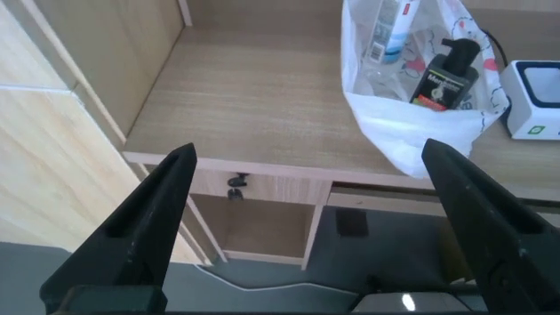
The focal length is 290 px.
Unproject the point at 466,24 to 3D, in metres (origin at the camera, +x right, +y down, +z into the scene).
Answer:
(0.294, -0.210, 0.466)

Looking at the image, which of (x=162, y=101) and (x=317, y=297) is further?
(x=317, y=297)

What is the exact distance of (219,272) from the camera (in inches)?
39.77

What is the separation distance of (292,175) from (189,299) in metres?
0.762

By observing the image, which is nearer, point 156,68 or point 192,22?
point 156,68

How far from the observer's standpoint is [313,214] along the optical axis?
0.623m

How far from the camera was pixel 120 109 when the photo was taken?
421 millimetres

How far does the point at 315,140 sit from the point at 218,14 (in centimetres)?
39.1

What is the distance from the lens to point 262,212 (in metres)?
0.996

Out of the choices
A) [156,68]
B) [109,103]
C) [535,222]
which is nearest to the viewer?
[535,222]

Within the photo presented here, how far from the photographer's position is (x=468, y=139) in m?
0.388

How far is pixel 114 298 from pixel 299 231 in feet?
3.040

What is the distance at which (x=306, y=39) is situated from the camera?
1.932ft

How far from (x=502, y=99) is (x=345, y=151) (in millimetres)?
231

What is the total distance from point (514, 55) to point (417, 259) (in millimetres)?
730

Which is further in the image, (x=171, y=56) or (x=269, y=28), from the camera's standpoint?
(x=269, y=28)

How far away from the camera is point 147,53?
47.9 cm

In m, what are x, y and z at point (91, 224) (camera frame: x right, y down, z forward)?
(-0.475, 0.169, 0.733)

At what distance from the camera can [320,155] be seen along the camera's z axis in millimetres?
425

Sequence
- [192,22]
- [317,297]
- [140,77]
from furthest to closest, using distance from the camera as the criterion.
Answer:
[317,297], [192,22], [140,77]

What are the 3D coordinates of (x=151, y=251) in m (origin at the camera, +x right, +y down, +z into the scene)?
(-0.039, 0.028, 0.088)

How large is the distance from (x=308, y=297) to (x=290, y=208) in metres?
0.298

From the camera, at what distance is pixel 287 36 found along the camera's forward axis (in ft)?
1.948
